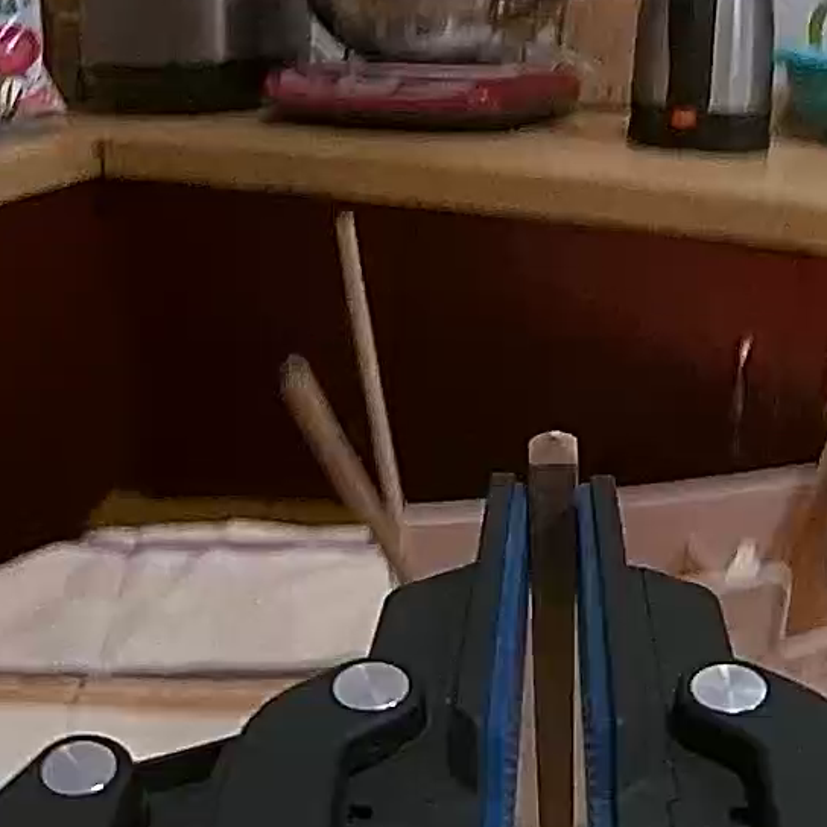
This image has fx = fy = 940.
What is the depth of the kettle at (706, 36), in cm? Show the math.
Physical span ≈ 13.5 cm
Endpoints: (638, 30), (772, 42)
Span in pixels = √((772 − 638)² + (42 − 30)²) = 135 px
Depth = focal length × physical span ÷ span in pixels = 940 × 13.5 ÷ 135 = 94.0 cm
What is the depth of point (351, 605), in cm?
51.6
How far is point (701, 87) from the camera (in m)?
0.878
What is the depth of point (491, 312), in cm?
83.1
